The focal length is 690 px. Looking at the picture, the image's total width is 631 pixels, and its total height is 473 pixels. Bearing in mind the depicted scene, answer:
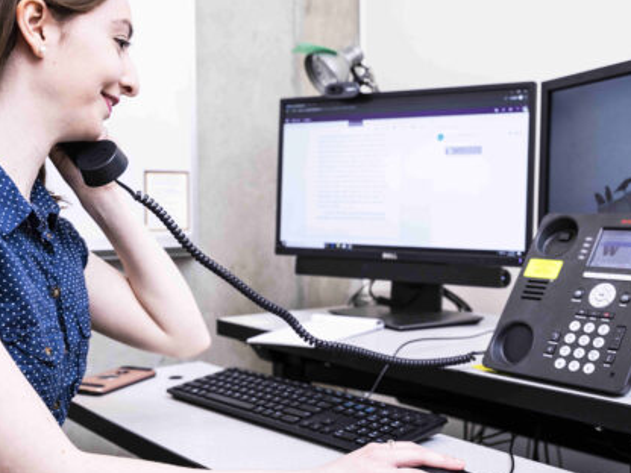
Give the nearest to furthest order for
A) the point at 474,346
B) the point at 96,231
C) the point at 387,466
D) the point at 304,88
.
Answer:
1. the point at 387,466
2. the point at 474,346
3. the point at 96,231
4. the point at 304,88

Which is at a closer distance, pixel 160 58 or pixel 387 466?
pixel 387 466

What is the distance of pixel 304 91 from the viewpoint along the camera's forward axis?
2009mm

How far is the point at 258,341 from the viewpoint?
1.35 metres

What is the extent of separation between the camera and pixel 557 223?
1086 millimetres

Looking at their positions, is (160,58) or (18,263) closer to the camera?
(18,263)

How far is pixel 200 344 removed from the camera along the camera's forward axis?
1.25 m

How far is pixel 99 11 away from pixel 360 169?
80 cm

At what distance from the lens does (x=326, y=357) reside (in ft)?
4.09

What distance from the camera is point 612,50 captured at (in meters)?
1.55

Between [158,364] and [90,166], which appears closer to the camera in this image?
[90,166]

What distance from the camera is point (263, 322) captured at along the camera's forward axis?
1576mm

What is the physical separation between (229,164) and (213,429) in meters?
0.96

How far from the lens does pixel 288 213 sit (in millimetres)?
1708

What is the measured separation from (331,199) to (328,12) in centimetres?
72

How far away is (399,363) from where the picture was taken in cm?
110

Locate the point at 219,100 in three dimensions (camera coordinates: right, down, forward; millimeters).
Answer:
(-254, -359, 1813)

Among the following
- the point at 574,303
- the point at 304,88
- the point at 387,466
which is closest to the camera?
the point at 387,466

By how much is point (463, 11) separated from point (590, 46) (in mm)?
402

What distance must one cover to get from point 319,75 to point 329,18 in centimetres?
38

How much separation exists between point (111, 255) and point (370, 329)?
63 centimetres

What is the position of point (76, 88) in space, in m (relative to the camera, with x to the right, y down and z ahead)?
(-0.30, -0.19, 0.87)

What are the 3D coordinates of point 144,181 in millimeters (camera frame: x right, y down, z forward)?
(-409, -133, 1655)
